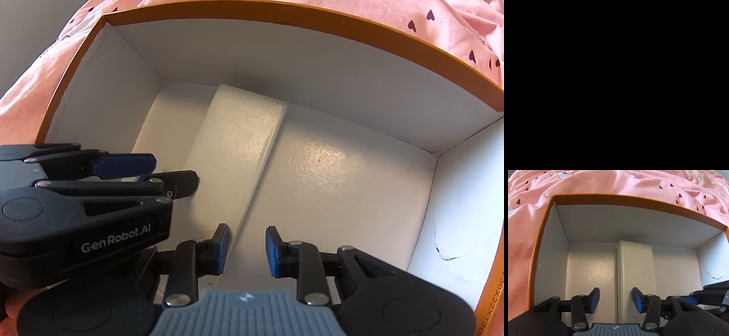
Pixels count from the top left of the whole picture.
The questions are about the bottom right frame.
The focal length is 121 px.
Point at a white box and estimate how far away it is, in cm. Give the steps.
Location: (635, 276)
Edge pixels: (617, 282), (654, 281)
Size in pixels = √((654 - 617)² + (282 - 281)²) = 37 px
Real size ≈ 5.6 cm
Depth = focal length · real size / size in pixels = 121 · 5.6 / 37 = 18.3 cm
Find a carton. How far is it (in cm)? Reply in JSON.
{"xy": [631, 200], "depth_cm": 12.3}
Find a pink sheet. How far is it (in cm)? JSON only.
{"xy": [599, 178], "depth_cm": 23.6}
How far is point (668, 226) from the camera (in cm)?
16.9
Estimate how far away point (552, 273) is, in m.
0.119
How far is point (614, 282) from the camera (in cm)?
19.6
